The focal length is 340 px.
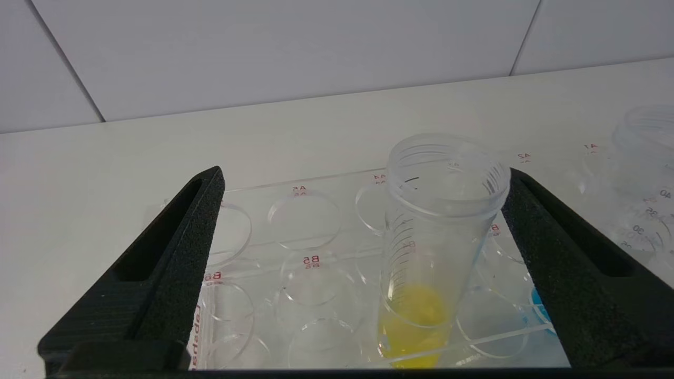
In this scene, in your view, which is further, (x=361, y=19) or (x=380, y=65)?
(x=380, y=65)

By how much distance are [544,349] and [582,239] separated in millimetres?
127

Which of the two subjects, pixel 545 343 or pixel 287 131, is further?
pixel 287 131

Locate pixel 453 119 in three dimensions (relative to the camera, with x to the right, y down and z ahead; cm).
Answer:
(10.6, -6.0, 30.1)

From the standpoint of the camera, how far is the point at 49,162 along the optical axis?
10.54 inches

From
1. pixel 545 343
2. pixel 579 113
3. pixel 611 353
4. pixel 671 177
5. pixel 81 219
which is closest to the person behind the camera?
pixel 611 353

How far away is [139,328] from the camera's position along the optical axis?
6.2 cm

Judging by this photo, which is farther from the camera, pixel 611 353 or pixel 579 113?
pixel 579 113

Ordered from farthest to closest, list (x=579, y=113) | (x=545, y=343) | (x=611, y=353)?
1. (x=579, y=113)
2. (x=545, y=343)
3. (x=611, y=353)

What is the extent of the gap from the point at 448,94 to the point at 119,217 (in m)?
0.295

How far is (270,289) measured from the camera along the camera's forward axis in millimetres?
197

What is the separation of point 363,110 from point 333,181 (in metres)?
0.090

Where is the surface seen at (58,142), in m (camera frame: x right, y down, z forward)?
(-0.232, -0.038, 0.283)

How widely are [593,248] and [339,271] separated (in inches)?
5.56

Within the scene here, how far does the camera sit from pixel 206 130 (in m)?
0.292

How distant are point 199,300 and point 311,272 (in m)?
0.066

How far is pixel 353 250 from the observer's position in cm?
21.4

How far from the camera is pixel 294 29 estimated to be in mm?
276

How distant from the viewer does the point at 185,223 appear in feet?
0.284

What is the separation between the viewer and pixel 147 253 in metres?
0.079

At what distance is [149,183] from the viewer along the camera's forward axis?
253 millimetres

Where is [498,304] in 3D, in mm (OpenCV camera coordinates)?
(92, 65, 188)
